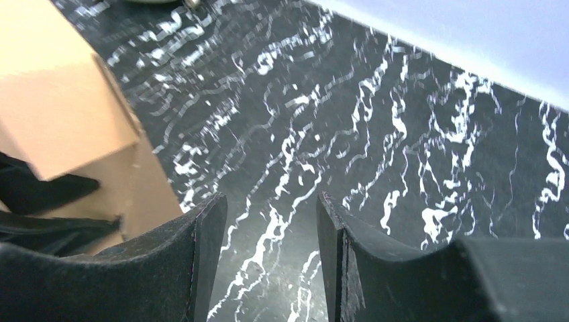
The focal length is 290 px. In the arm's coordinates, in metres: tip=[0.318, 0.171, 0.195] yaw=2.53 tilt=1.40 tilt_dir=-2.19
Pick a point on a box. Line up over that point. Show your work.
Box: pixel (72, 130)
Going straight down, the gripper lands at: (264, 266)
Gap right in the image ≈ -0.116 m
Gap up in the image ≈ 0.044 m
Image right, in the arm's axes = (cos(yaw), sin(yaw)) = (cos(2.53), sin(2.53)) = (-0.819, 0.574)
Image up, in the arm's axes = (-sin(yaw), cos(yaw)) = (-0.574, -0.819)
Move = gap right · image right + gap up · image up = -0.116 · (-0.819, 0.574) + 0.044 · (-0.574, -0.819) = (0.070, -0.103) m
Target = tip + move = (0.318, 0.171) + (0.070, -0.103) = (0.388, 0.068) m
Distance to move = √(0.070² + (-0.103)²) = 0.125 m
Lined up before moving (within 0.02 m)? 0.125 ≥ 0.02, so no
